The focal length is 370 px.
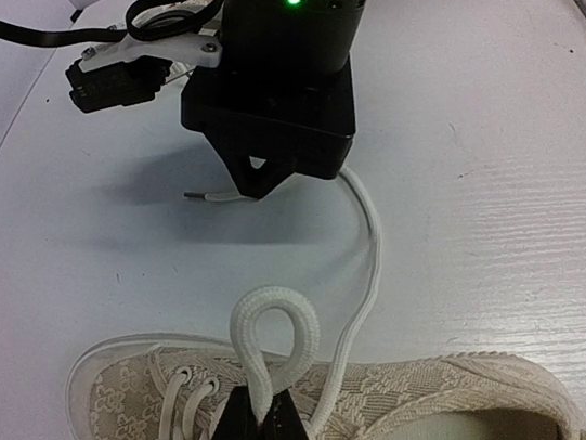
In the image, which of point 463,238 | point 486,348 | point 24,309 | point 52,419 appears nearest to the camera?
point 486,348

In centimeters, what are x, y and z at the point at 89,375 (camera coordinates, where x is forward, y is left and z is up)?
(15.0, 9.8, -7.7)

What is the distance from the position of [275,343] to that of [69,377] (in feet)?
0.531

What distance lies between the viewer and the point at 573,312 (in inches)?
5.92

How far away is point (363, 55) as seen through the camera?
10.35 inches

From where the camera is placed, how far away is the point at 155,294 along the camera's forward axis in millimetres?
226

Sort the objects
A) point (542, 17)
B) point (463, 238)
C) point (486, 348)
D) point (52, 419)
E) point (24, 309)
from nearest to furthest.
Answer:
point (486, 348) → point (463, 238) → point (52, 419) → point (542, 17) → point (24, 309)

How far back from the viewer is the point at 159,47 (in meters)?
0.133

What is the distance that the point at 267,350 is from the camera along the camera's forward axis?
0.190 m

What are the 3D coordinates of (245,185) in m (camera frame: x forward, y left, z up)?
(0.218, 0.028, 0.020)

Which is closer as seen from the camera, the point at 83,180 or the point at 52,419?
the point at 52,419

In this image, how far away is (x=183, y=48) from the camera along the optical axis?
0.132 metres

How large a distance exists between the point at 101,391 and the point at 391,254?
0.163 m

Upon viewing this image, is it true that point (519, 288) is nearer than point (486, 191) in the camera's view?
Yes

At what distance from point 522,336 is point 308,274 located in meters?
0.121

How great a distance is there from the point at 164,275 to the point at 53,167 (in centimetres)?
21.5

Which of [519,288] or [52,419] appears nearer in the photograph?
[519,288]

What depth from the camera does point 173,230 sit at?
24.4 cm

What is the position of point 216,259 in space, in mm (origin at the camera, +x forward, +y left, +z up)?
(225, 48, -25)

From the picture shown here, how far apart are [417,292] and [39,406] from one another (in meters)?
0.282

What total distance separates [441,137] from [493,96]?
0.173 ft

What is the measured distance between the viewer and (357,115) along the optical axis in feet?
0.787

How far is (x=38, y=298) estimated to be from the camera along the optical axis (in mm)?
259
